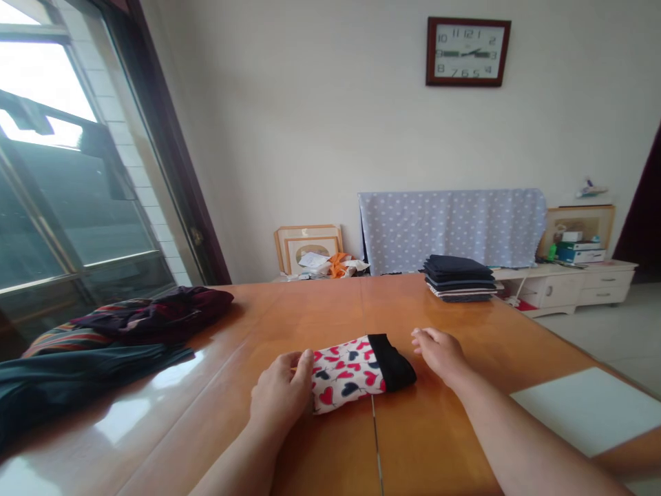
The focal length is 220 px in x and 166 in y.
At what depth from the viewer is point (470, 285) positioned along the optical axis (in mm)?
599

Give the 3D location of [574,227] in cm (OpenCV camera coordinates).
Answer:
(222.7, -25.6, 160.6)

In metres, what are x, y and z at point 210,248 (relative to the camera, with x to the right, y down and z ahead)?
(-0.756, 0.010, 1.645)

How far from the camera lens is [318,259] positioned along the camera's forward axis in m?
1.666

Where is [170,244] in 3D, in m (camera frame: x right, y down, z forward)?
(-0.997, -0.028, 1.675)

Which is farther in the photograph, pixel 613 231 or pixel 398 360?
pixel 613 231

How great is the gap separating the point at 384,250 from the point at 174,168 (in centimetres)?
131.7

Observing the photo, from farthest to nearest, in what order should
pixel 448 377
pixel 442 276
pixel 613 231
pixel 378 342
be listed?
pixel 613 231 > pixel 442 276 > pixel 378 342 > pixel 448 377

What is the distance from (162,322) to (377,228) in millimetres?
1148

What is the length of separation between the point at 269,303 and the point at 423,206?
1.192 m

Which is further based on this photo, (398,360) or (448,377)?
(398,360)

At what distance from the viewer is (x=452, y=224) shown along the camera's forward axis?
4.607 ft

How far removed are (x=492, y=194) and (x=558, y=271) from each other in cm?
97.5

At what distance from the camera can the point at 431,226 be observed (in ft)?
4.649

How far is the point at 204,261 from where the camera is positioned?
1641 mm

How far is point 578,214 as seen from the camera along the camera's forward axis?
162.0 centimetres

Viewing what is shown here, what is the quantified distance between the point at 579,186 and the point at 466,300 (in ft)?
6.468

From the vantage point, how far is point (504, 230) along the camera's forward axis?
1376 millimetres

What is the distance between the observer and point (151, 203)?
1606mm

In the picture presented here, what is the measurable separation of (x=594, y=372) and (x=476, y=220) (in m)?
1.338

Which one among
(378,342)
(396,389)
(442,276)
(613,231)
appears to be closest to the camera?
(396,389)

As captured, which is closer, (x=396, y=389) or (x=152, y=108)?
(x=396, y=389)

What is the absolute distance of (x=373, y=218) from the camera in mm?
1390
